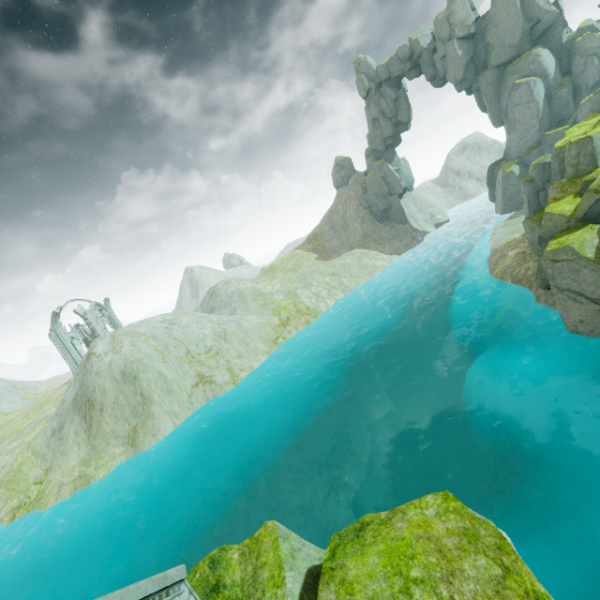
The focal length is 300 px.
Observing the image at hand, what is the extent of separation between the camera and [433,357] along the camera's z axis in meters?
30.2

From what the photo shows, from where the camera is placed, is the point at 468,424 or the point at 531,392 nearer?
the point at 531,392

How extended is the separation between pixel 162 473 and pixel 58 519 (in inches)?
271

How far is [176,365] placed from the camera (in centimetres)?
2636

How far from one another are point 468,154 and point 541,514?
8094 cm

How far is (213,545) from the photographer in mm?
17625

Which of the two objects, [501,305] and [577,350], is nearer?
[577,350]

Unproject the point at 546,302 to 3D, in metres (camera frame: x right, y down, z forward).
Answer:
(13.73, 0.13, 16.73)

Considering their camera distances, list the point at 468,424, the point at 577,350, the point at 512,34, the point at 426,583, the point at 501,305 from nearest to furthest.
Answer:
the point at 426,583 → the point at 577,350 → the point at 468,424 → the point at 501,305 → the point at 512,34

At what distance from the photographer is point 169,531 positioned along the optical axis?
17.8 metres

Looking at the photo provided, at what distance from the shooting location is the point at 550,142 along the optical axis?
3531 cm

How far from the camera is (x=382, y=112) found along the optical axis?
165 ft

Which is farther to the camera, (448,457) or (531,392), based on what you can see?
(448,457)

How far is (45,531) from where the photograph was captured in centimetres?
1988

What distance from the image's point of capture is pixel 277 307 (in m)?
35.4

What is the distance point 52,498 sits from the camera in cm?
2142

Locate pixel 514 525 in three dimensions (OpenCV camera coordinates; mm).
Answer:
(8078, 8502, 11312)

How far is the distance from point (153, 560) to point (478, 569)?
784 inches

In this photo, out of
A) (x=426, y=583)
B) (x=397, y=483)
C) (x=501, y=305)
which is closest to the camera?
(x=426, y=583)

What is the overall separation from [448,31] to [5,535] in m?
68.1

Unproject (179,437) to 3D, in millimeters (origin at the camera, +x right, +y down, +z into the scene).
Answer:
(-9512, 10844, 23688)

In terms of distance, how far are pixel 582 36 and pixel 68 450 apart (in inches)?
2632

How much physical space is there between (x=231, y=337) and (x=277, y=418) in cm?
1004
